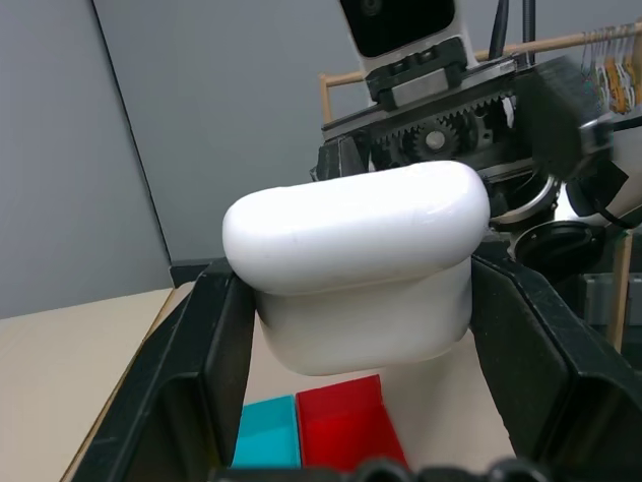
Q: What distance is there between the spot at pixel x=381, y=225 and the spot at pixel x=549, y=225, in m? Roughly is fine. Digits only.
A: 0.26
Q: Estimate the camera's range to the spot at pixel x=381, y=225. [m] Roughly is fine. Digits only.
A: 0.07
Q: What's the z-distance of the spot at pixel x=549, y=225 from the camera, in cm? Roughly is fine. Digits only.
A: 28
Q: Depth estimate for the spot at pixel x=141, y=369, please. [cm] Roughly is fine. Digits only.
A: 6
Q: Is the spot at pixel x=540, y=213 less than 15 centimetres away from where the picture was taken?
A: Nope
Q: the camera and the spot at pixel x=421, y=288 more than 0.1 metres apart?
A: Nope
